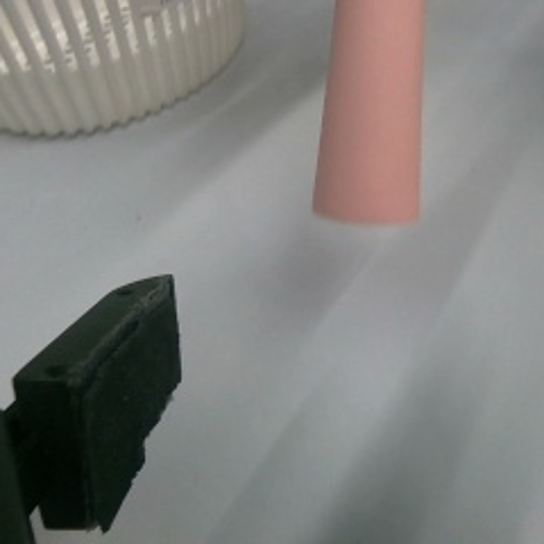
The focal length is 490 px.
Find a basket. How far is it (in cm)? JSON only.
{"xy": [62, 60], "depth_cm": 17.9}
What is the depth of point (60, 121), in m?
0.200
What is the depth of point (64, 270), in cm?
16.9
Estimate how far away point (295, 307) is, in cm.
16.7
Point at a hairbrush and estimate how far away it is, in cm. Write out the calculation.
Position in the image: (370, 125)
Edges: (325, 110), (422, 113)
Apparent size = √((422 − 325)² + (113 − 110)²) = 97 px
True size ≈ 2.5 cm
Distance = focal length × true size / apparent size = 490 × 2.5 / 97 = 12.6 cm
